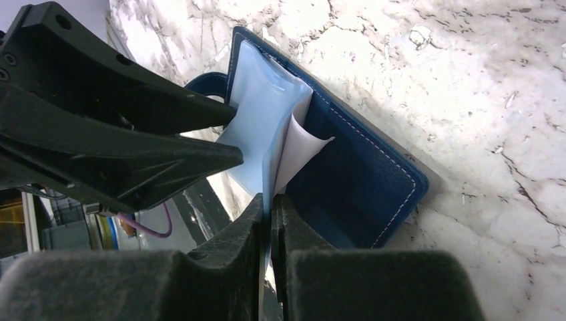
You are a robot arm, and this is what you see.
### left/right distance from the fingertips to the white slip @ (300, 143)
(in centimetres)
1.5 cm right

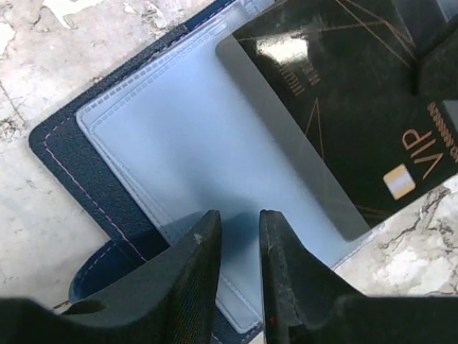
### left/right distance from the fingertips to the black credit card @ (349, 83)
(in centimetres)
3.6 cm right

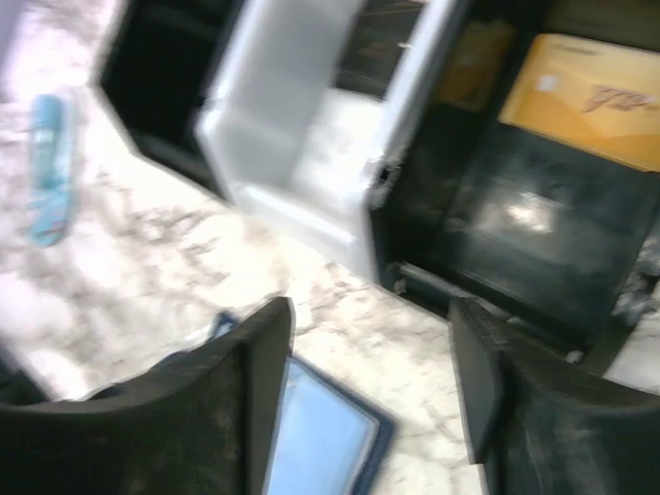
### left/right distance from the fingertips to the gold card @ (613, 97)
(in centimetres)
12.2 cm right

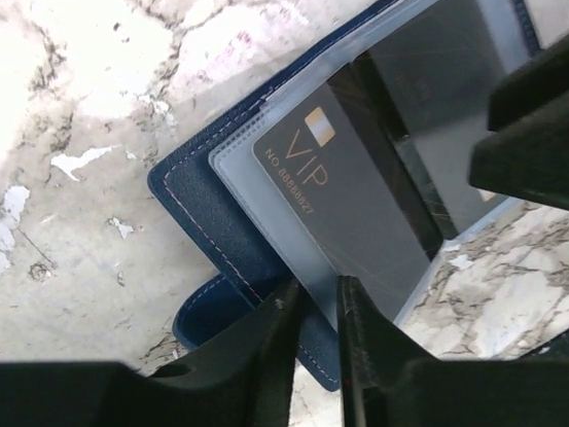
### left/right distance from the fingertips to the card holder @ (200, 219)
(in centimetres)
3.5 cm left

